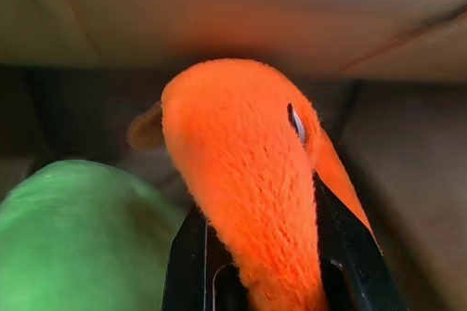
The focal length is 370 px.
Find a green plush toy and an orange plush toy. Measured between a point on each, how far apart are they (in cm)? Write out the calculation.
Green plush toy: pixel (70, 256), depth ≈ 11.7 cm
Orange plush toy: pixel (243, 136), depth ≈ 6.6 cm
Gap in the image plane ≈ 6.4 cm
Depth gap = 11.7 − 6.6 = 5.1 cm
Straight-line distance = √(gap in the image plane² + depth gap²) = √(6.4² + 5.1²) = 8.2 cm
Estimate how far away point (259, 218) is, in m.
0.062
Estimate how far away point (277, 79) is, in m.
0.082
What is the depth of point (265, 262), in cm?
6.0
